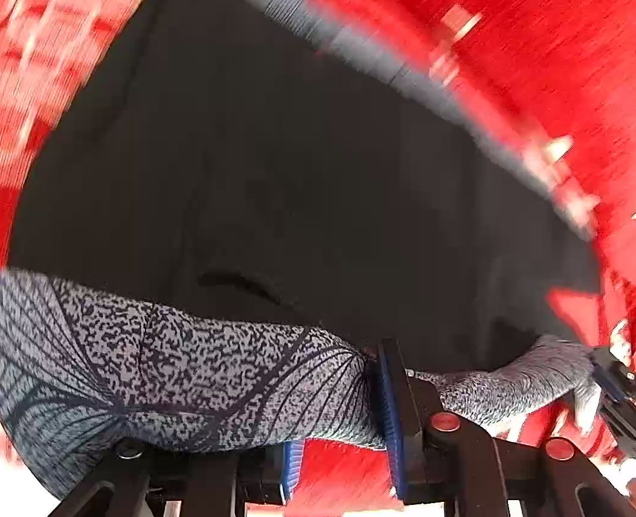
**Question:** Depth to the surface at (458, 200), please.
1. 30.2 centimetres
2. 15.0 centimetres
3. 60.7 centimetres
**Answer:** 1.

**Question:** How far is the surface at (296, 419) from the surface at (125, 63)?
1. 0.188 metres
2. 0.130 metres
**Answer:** 1.

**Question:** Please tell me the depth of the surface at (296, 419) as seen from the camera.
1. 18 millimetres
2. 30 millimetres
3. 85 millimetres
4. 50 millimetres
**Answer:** 3.

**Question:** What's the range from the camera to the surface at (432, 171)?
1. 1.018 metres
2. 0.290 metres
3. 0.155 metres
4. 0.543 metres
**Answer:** 2.

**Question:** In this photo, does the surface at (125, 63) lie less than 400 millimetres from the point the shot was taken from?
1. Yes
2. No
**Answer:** 1.

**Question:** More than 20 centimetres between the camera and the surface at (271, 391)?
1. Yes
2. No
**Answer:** 2.

